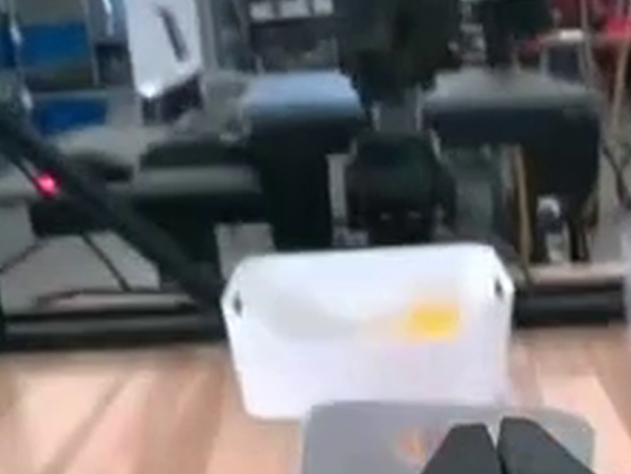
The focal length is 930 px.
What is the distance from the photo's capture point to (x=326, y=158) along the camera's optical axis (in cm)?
116.2

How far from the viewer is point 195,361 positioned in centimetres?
74.2

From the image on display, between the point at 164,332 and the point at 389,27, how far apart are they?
0.353 m

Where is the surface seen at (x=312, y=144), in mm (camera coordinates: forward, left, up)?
(1160, 0, 112)

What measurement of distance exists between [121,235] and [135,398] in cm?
15.2

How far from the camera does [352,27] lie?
0.561 metres

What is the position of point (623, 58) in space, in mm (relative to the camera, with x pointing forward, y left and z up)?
(4781, -1614, 926)

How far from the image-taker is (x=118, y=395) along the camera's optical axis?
69.0 cm

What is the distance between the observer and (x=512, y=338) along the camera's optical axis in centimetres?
74.0

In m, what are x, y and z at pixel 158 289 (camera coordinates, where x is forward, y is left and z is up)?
(0.882, 0.145, -0.051)

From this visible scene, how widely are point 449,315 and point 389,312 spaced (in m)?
0.047

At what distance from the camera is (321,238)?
1.191 m

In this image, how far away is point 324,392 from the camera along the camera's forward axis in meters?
0.607

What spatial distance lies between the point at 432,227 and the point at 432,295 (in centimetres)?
6.6

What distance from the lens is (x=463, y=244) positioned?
76.9 cm

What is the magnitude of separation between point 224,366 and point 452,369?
204 millimetres

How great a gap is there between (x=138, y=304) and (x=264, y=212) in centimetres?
36.1

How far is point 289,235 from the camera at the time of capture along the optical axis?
3.914ft
